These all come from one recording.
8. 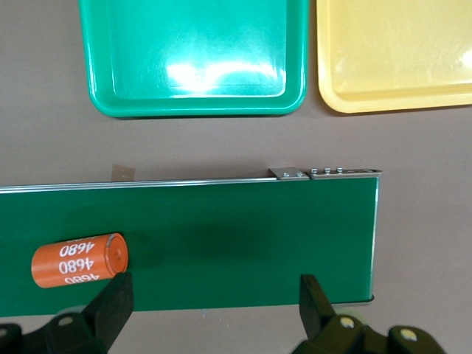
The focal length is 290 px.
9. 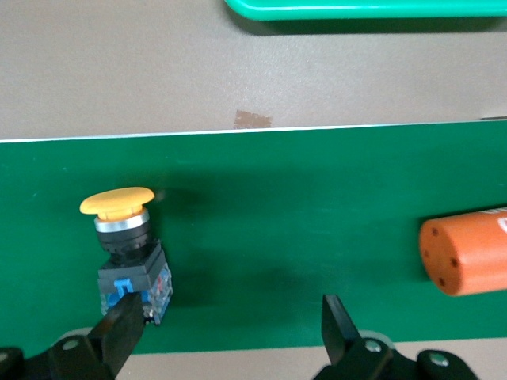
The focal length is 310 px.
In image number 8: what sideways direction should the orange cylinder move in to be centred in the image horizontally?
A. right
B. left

A

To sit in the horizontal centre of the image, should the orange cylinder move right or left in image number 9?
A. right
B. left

B

